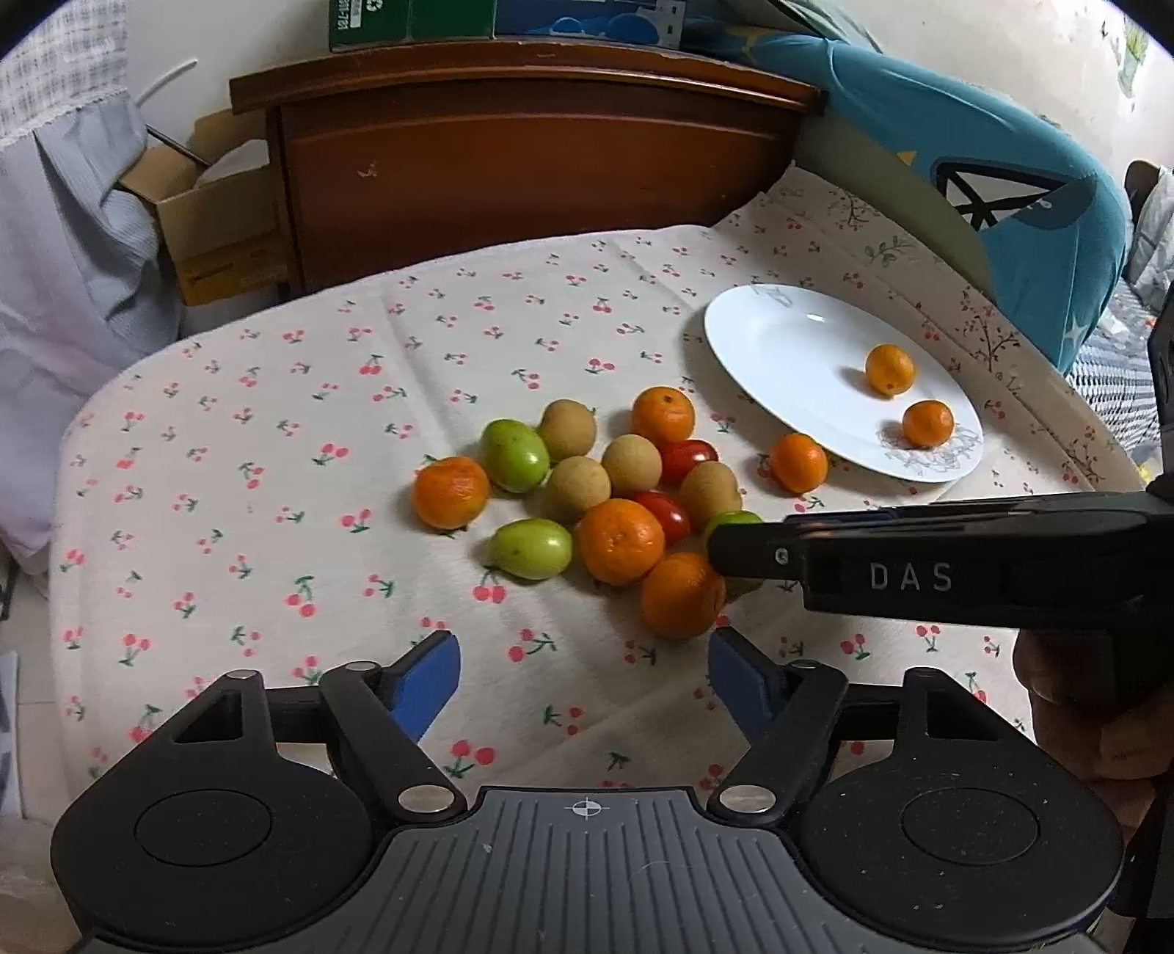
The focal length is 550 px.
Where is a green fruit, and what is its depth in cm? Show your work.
Location: (515, 459)
Edges: (515, 420), (515, 492)
Apparent size = 492 - 420 = 72 px
True size ~ 3.2 cm
Depth = focal length * true size / apparent size = 550 * 3.2 / 72 = 24.4 cm
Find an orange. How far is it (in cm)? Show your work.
Location: (617, 534)
Edges: (582, 558), (659, 523)
Apparent size = sqrt((659 - 582)**2 + (558 - 523)**2) = 85 px
True size ~ 3.2 cm
Depth = focal length * true size / apparent size = 550 * 3.2 / 85 = 20.7 cm
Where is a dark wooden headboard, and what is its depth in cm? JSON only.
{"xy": [413, 153], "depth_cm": 33.1}
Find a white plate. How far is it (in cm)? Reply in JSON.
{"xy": [797, 349], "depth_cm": 34.1}
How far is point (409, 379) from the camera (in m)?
0.28
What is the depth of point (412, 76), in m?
0.27
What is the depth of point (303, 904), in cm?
3.9
